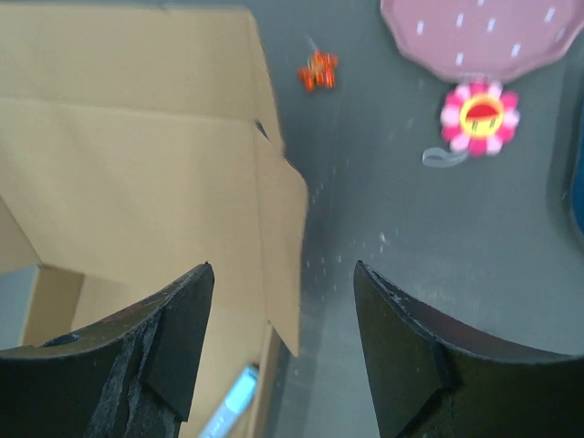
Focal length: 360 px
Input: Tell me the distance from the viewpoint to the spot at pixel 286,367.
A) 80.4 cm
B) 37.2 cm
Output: B
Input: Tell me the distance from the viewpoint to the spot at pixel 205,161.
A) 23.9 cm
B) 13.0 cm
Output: A
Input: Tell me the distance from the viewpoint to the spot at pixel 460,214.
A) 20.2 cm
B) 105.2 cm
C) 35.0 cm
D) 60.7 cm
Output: C
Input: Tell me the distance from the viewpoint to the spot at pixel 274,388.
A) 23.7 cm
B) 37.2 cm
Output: B
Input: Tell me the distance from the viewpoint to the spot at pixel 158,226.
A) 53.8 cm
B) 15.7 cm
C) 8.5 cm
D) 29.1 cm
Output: D
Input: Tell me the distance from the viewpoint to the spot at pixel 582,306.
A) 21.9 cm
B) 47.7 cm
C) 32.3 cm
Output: C
